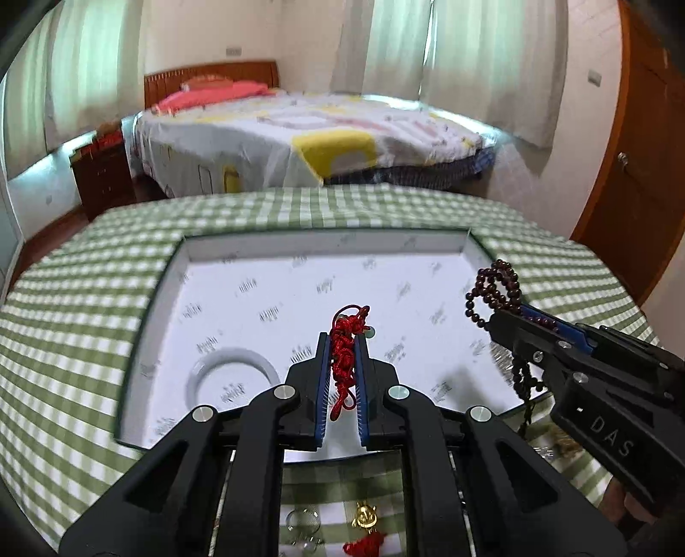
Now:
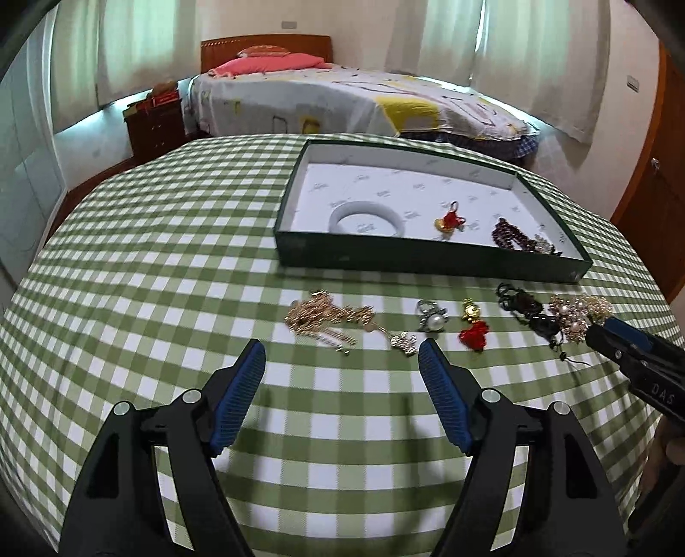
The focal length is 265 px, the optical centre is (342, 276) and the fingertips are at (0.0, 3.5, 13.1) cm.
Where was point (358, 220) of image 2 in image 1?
[225, 378]
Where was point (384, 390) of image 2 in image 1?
out of view
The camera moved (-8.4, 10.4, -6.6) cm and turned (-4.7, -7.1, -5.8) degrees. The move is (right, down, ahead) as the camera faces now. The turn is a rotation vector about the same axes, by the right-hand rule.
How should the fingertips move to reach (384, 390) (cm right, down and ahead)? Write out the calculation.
Same point in image 1: out of view, so can't triangulate
Depth by eye ~ 14.2 cm
Right of the camera ~ 2.4 cm
Down from the camera ~ 6.6 cm
Offset = (right, down, depth) - fingertips = (2.4, 6.6, 14.2) - (0.0, 3.5, 13.1) = (2.4, 3.1, 1.1) cm
Would closing now pinch that exact spot? no
